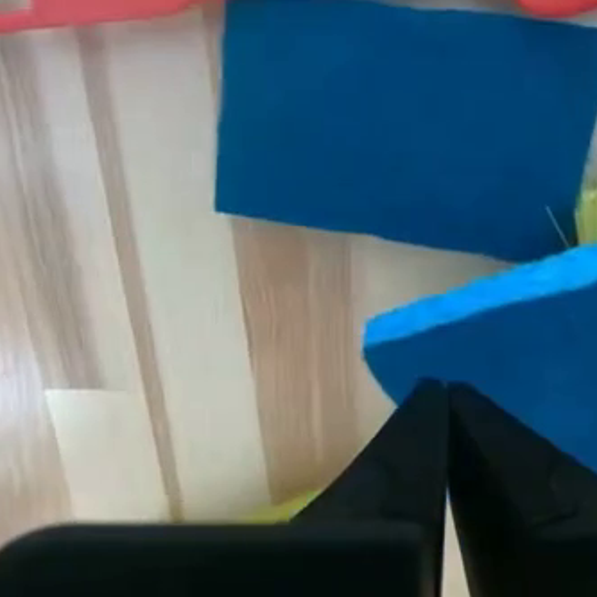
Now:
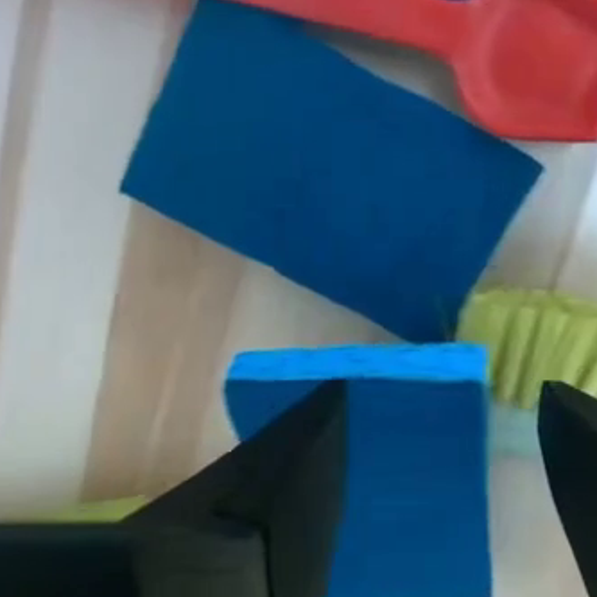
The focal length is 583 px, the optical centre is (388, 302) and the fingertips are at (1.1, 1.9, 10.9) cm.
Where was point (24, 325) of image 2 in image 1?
[177, 359]
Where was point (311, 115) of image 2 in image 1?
[364, 72]
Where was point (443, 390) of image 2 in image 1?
[579, 295]
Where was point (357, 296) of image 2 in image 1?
[461, 236]
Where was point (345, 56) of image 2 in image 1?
[377, 1]
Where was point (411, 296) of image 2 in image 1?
[516, 218]
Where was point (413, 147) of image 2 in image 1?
[474, 66]
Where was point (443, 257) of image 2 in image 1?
[540, 167]
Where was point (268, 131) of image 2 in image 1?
[328, 105]
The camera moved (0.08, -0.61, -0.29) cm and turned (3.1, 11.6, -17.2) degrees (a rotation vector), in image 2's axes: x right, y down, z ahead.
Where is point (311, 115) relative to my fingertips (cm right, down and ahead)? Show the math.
Same point in image 1: (364, 72)
Lens distortion: small
Without the rotation = (364, 72) rotated by (-3.1, -11.6, 17.2) degrees = (312, 89)
Disparity in y = 89 - 115 = -26 px
Pixels from centre = 89 - 302 = -213 px
Depth = (focal length * move down - pixels from centre * move ahead) / disparity = (583 * (-0.61) - (-213) * (-0.29)) / (-26) = (-355.63 - 61.77) / (-26) = -417.4 / (-26) = 16.1 cm
Right of the camera = (x - centre x) * depth / focal length = (311 - 388) * 16.1 / 583 = -2.1 cm
Down from the camera = (y - centre y) * depth / focal length = (115 - 302) * 16.1 / 583 = -5.2 cm
Offset = (right, down, depth) - fingertips = (-2.1, -5.2, 16.1) - (1.1, 1.9, 10.9) = (-3.2, -7.1, 5.2) cm
Between the fingers? no
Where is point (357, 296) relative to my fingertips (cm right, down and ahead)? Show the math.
Same point in image 1: (461, 236)
Lens distortion: small
Without the rotation = (461, 236) rotated by (-3.1, -11.6, 17.2) degrees = (356, 274)
Disparity in y = 274 - 296 = -22 px
Pixels from centre = 274 - 302 = -28 px
Depth = (focal length * move down - pixels from centre * move ahead) / disparity = (583 * (-0.61) - (-28) * (-0.29)) / (-22) = (-355.63 - 8.12) / (-22) = -363.75 / (-22) = 16.5 cm
Right of the camera = (x - centre x) * depth / focal length = (357 - 388) * 16.5 / 583 = -0.9 cm
Down from the camera = (y - centre y) * depth / focal length = (296 - 302) * 16.5 / 583 = -0.2 cm
Offset = (right, down, depth) - fingertips = (-0.9, -0.2, 16.5) - (1.1, 1.9, 10.9) = (-2.0, -2.1, 5.6) cm
Between the fingers? no
